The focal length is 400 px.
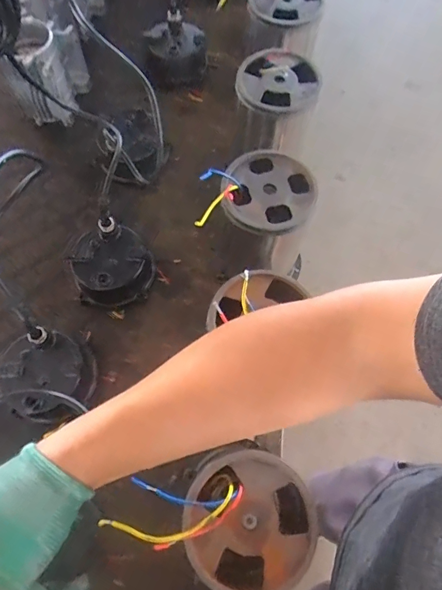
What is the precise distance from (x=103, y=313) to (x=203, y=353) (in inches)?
14.46

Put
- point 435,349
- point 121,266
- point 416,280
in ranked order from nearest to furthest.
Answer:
point 435,349, point 416,280, point 121,266

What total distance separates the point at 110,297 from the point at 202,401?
37.6cm

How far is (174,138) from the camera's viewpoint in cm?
75.4

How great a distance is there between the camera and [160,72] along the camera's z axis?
2.533ft

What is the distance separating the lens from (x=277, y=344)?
0.936ft

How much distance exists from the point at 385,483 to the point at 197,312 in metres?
0.349

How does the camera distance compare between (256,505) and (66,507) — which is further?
(256,505)

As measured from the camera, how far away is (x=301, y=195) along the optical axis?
48.9 centimetres

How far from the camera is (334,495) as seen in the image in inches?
23.53

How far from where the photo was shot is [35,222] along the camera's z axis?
0.673 metres

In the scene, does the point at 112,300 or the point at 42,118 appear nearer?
the point at 112,300

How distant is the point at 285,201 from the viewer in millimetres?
491

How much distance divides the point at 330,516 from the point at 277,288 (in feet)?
1.201

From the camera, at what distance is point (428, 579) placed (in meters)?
0.250

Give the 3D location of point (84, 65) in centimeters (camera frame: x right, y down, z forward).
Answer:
(-25.3, -42.5, 74.9)

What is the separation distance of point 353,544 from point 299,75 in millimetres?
596

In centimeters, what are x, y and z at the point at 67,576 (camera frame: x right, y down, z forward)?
(-18.2, 33.4, 48.0)

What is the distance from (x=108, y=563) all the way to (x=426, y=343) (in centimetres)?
46.9

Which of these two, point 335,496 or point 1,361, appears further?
point 335,496

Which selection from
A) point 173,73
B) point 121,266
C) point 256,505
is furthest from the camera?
point 173,73

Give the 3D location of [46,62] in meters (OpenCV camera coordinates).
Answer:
(-0.282, -0.375, 0.653)

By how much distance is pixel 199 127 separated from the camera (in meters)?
0.771
